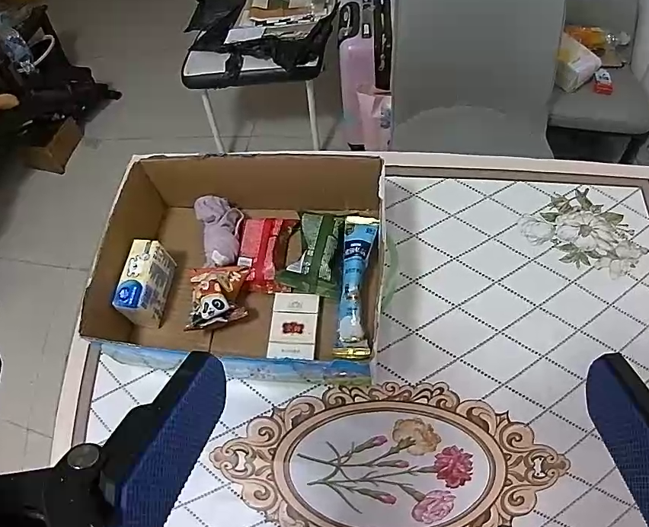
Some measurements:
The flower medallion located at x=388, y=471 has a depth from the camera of 47.8 cm.
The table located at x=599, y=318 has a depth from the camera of 52.0 cm.
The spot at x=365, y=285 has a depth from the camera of 57.2 cm.
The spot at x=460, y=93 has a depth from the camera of 103.0 cm.
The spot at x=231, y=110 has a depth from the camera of 176.2 cm.
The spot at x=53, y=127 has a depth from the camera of 168.8 cm.
